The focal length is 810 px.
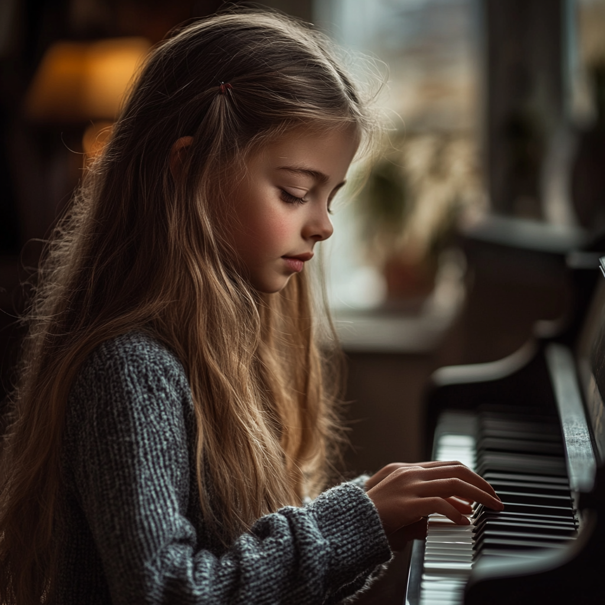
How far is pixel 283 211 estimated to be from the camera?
104cm

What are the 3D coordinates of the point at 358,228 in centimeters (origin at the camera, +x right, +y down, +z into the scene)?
(24, -32, 346)

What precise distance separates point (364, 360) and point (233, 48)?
2168 mm

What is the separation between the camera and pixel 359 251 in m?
3.51

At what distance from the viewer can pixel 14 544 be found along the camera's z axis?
1025mm

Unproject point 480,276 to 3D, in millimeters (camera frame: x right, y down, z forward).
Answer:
(609, -90, 2756)

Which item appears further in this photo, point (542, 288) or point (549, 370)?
point (542, 288)

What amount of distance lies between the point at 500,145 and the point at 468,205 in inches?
10.7

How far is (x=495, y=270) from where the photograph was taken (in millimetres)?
2682

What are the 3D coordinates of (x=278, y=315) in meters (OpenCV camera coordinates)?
(-0.04, 0.02, 1.31)

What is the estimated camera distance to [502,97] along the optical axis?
3.17 m

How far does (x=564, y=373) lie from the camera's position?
1.50 meters

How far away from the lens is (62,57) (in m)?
3.08

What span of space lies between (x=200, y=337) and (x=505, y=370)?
0.90 metres

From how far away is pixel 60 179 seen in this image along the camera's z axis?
3.34 m

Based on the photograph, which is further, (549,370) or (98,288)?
(549,370)

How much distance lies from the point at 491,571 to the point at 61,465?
0.49 meters

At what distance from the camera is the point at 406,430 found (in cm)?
309

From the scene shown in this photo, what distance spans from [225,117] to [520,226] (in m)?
2.00

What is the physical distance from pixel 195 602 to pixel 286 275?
451mm

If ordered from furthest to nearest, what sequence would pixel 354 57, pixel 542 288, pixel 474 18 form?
pixel 474 18 → pixel 542 288 → pixel 354 57

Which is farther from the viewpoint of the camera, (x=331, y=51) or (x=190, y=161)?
(x=331, y=51)

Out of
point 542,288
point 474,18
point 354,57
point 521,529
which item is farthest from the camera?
point 474,18
